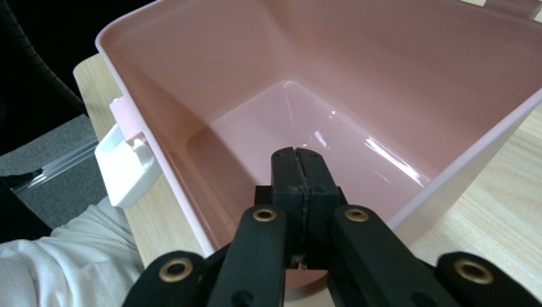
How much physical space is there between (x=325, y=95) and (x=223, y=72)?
10.3cm

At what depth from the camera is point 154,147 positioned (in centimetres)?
10.1

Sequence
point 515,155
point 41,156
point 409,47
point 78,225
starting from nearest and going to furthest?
point 409,47
point 515,155
point 78,225
point 41,156

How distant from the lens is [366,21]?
0.185 meters

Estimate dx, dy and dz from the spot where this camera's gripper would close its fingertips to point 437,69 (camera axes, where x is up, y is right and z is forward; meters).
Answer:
(0.055, 0.088, 0.047)

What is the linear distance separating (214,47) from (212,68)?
19 millimetres

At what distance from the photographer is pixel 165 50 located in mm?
221

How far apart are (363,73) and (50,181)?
137.3 centimetres

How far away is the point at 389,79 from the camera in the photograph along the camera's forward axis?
0.197 meters

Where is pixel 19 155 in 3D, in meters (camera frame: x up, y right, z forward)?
(-0.011, -1.160, 1.276)

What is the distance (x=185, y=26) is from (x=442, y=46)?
180 mm

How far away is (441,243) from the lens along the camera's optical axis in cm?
18.8

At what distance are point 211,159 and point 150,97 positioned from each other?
3.01 inches

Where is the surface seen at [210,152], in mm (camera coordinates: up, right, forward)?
(0, -59, 271)

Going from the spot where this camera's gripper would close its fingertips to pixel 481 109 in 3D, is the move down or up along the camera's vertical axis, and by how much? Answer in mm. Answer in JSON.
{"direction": "up", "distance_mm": 30}

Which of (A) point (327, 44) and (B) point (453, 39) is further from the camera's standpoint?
(A) point (327, 44)

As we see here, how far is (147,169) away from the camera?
0.409 ft

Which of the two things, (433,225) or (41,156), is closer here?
(433,225)

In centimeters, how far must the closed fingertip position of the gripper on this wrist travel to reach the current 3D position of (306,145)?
14.7

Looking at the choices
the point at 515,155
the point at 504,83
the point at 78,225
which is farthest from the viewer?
the point at 78,225

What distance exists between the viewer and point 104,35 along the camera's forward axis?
188mm

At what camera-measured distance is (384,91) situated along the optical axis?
0.681 ft

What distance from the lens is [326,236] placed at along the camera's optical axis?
0.076 meters

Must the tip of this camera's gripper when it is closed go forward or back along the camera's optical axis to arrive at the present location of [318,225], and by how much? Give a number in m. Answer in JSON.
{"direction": "back", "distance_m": 0.038}

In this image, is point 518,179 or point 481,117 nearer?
point 481,117

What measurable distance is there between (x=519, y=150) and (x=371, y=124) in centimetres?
11.3

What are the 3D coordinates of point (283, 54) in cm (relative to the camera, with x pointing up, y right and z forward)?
(10.1, 1.3, 28.5)
